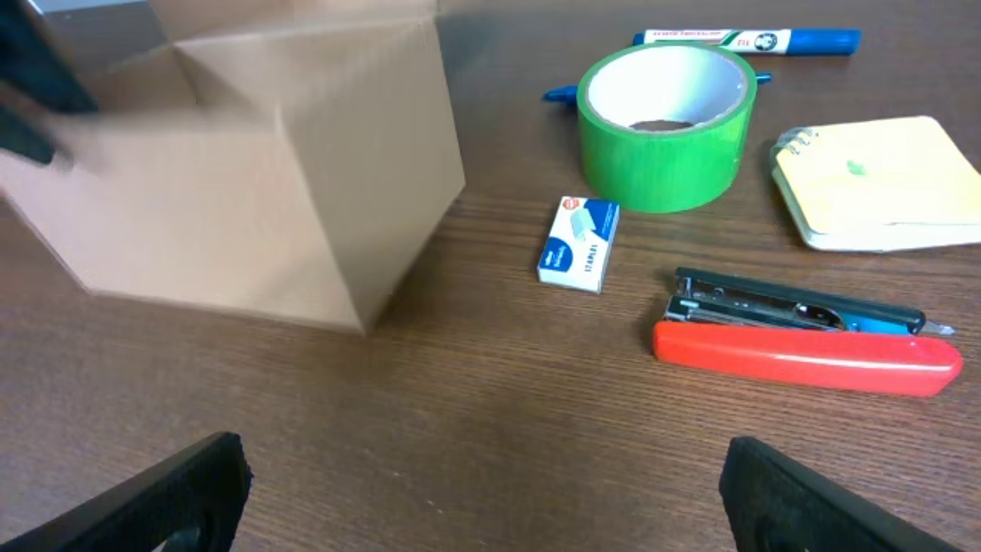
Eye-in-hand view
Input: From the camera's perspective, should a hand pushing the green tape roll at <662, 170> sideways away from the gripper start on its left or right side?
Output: left
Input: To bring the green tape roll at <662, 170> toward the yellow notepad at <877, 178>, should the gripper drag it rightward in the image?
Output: yes
